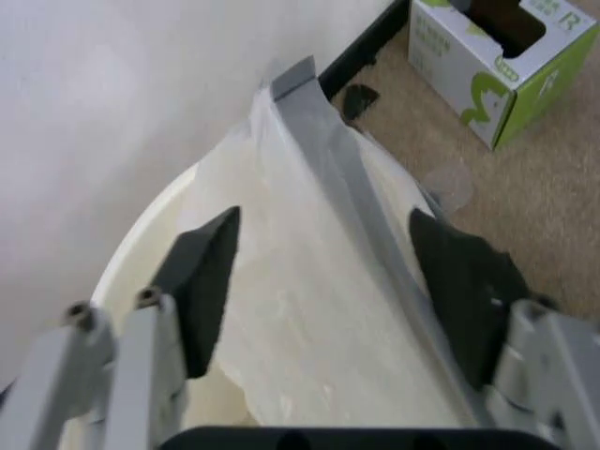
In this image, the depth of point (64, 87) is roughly 0.329 m.
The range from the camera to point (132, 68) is 0.361 m.
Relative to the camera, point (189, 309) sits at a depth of 0.094 m.
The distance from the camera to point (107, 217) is 0.437 m.
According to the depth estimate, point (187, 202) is 0.240 m from the camera.
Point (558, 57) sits 0.403 m from the camera.
